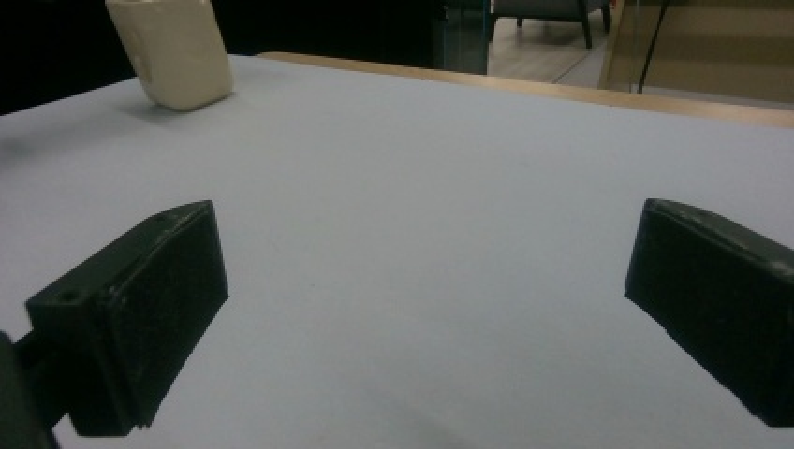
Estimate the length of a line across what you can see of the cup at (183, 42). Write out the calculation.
Physical span ~ 9.2 cm
Endpoints: (132, 60), (217, 32)
Span in the image = sqrt((217 - 132)**2 + (60 - 32)**2) = 89 px
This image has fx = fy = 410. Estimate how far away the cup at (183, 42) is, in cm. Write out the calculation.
Depth = focal length * physical span / span in the image = 410 * 9.2 / 89 = 42.4 cm
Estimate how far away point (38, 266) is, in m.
0.243
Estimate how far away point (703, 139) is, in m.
0.301
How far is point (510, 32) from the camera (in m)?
3.713
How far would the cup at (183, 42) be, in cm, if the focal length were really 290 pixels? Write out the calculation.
Depth = focal length * physical span / span in the image = 290 * 9.2 / 89 = 30.0 cm
